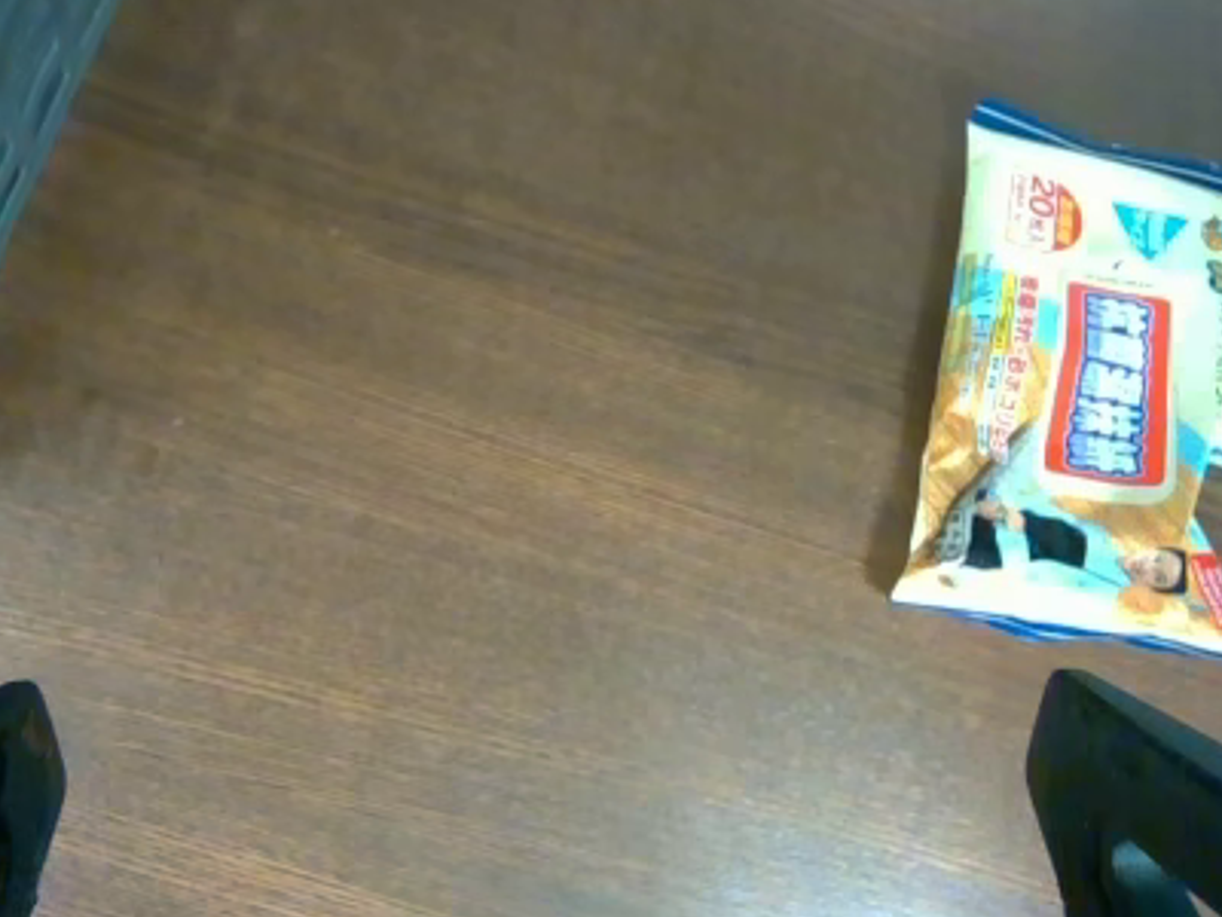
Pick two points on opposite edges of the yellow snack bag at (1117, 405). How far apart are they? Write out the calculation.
Actual span ≈ 20.7 cm
Endpoints: (1080, 632), (1158, 156)
Span in the image = √((1158 - 1080)² + (632 - 156)²) = 482 px
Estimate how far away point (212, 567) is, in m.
0.349
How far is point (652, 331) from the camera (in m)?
0.400
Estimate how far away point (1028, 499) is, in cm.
38.7
